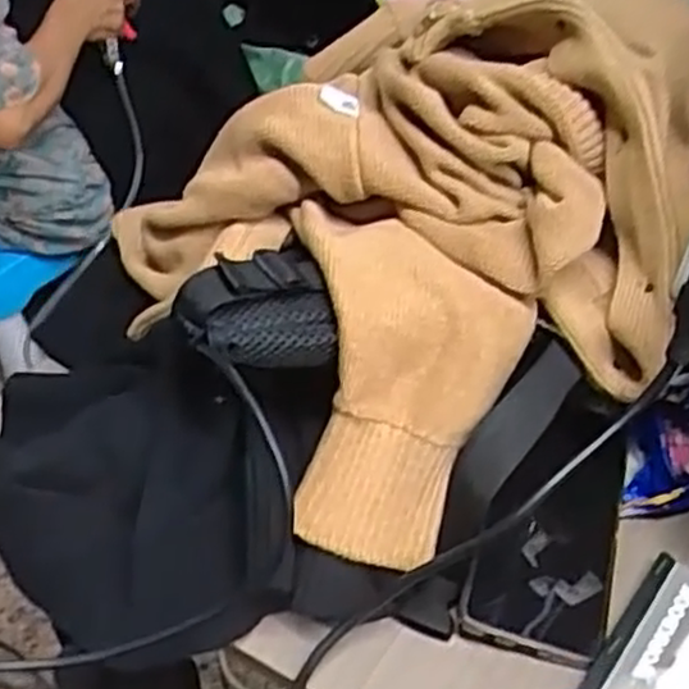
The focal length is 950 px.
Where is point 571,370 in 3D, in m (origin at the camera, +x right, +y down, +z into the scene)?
(0.123, 0.014, 0.513)

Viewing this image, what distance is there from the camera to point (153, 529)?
0.506 m

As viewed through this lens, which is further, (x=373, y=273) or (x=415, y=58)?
(x=415, y=58)

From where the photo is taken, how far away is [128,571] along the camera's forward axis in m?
0.511

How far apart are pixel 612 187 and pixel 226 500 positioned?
268 millimetres

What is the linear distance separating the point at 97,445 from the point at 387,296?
0.615 feet

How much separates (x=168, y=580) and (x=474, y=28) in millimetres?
348

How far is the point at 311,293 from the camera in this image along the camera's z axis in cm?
47.8

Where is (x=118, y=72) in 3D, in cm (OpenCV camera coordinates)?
(-27.7, -33.3, 116.6)

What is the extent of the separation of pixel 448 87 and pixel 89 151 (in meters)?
0.793

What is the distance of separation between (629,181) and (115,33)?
2.782 feet

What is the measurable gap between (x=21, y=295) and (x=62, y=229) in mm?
126

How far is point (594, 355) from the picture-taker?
51.0 cm

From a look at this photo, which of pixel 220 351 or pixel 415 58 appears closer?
pixel 220 351

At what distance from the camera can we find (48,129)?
45.96 inches

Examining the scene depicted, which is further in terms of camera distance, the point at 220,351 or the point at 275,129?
the point at 275,129

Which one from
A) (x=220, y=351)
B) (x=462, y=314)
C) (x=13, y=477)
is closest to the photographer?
(x=220, y=351)

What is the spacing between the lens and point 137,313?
60.0 cm

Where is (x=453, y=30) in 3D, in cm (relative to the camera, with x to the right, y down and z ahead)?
(6.2, -17.7, 53.8)

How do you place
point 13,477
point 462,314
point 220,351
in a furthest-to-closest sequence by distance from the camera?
point 13,477
point 462,314
point 220,351

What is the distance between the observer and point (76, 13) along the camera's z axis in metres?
1.088

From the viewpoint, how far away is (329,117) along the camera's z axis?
1.747ft

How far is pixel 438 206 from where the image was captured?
52.0 centimetres
